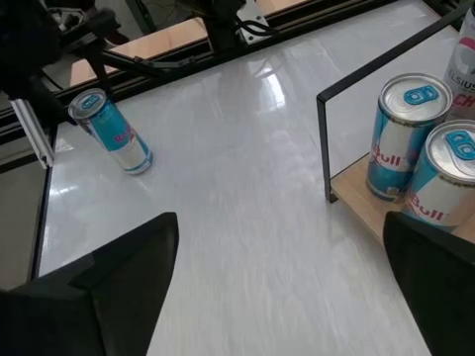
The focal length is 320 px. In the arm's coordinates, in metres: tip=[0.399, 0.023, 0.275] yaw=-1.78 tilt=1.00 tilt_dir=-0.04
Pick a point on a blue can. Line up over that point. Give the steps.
Blue can: pixel (93, 110)
Spot straight below the gripper: (329, 346)
Offset right in the picture: about -0.247 m
Offset up in the picture: about 0.254 m
Picture right, in the arm's axes = (cos(yaw), sin(yaw)) = (cos(-1.78), sin(-1.78)) = (-0.208, -0.978)
Picture up, in the arm's axes = (-sin(yaw), cos(yaw)) = (0.978, -0.208)
Move = offset right * picture right + offset up * picture up = -0.247 * (-0.208, -0.978) + 0.254 * (0.978, -0.208) = (0.300, 0.189) m
Target = tip + move = (0.399, 0.023) + (0.300, 0.189) = (0.699, 0.212) m
Distance to move = sqrt(0.300^2 + 0.189^2) = 0.355 m
Already lined up (within 0.02 m)? 0.355 >= 0.02, so no
